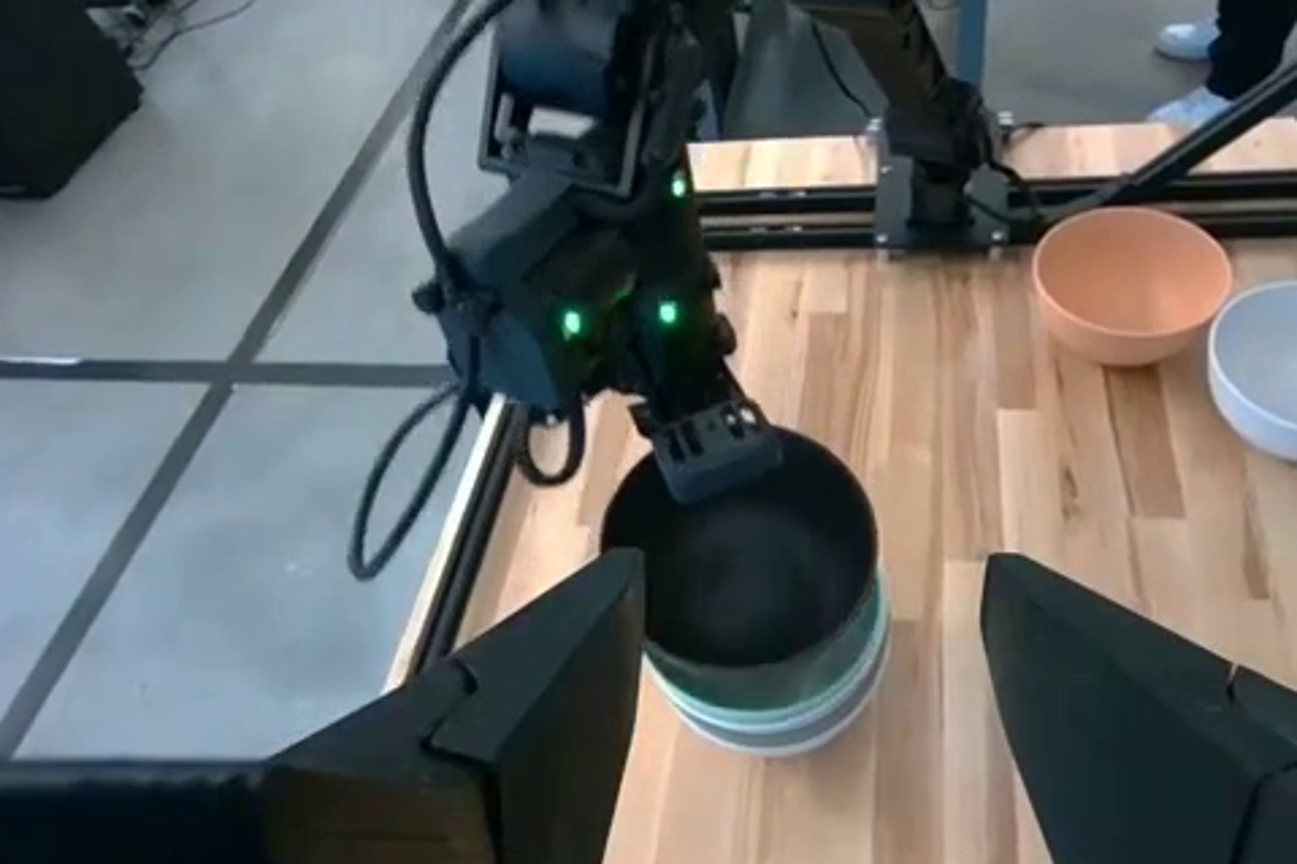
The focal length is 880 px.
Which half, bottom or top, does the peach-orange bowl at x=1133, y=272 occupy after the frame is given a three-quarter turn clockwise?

top

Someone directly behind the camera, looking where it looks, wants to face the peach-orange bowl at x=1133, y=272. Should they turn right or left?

right

